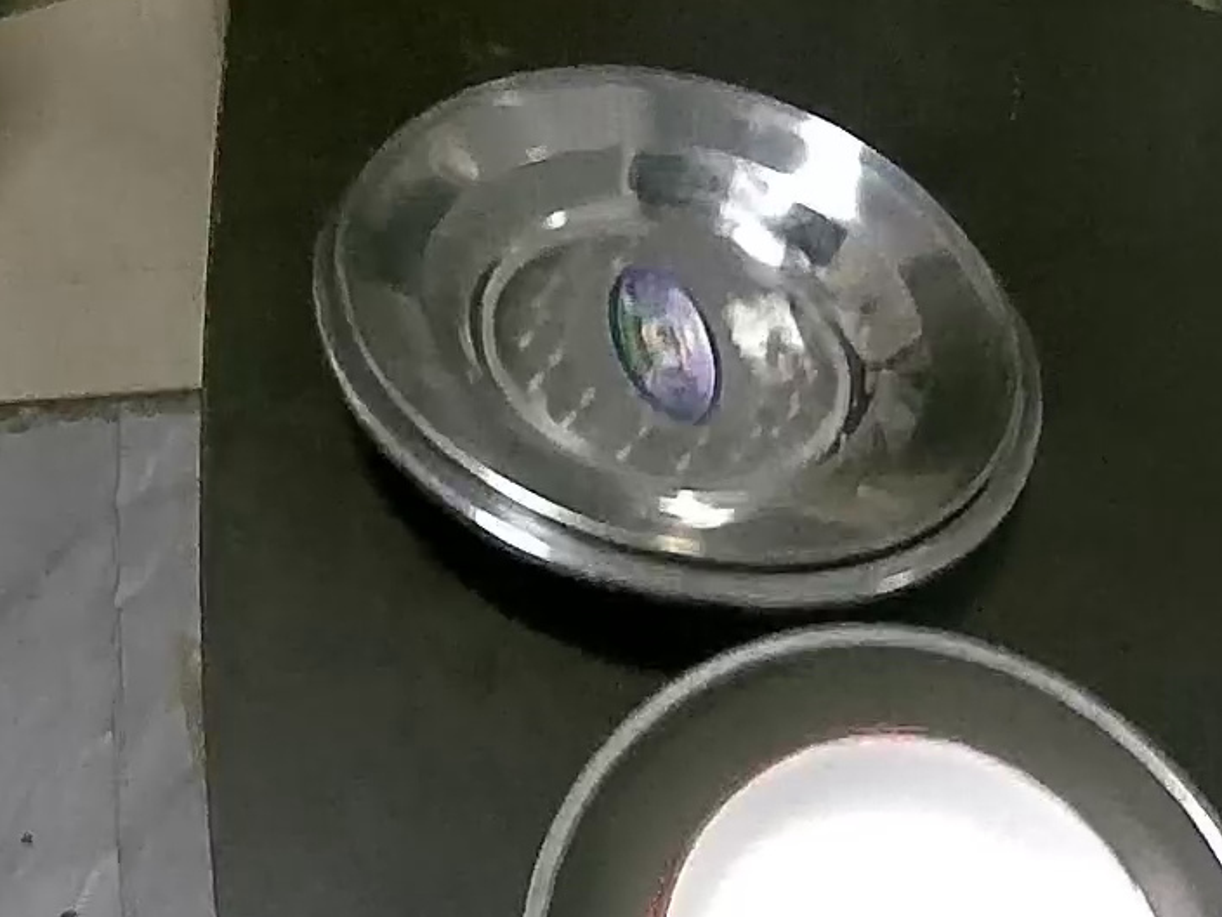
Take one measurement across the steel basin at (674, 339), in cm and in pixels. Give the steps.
Real size ≈ 16.3 cm
Edges: (319, 239), (1036, 435)
Apparent size = sqrt((1036 - 319)^2 + (435 - 239)^2) = 743 px
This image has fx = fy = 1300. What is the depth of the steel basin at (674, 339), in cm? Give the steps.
Distance from the camera = focal length * real size / apparent size = 1300 * 16.3 / 743 = 28.5 cm
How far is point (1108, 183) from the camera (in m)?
0.414
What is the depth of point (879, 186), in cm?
31.8
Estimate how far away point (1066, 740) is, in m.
0.192
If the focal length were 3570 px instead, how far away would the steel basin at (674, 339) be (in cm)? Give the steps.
Distance from the camera = focal length * real size / apparent size = 3570 * 16.3 / 743 = 78.3 cm
